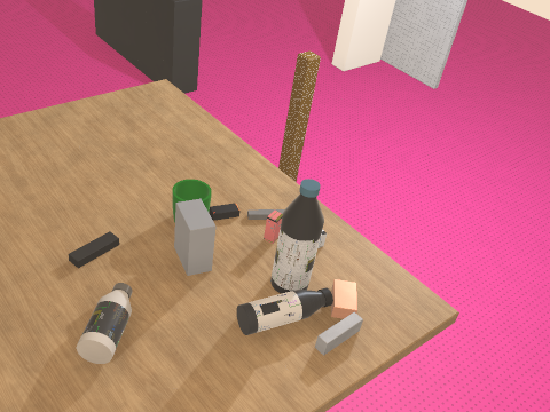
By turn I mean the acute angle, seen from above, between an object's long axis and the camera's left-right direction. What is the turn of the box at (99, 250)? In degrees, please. 51
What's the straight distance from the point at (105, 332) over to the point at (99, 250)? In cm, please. 21.3
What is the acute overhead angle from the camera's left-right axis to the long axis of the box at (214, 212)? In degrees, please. 22
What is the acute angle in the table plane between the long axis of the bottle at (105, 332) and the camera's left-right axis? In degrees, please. 82
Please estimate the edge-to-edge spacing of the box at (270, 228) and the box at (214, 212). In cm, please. 7.1
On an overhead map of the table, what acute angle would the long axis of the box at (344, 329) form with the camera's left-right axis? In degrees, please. 42
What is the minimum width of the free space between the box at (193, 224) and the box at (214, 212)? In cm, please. 7.0
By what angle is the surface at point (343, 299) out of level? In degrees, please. 0
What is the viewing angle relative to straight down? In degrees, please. 52
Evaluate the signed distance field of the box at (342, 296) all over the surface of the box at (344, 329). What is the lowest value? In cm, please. 0.7
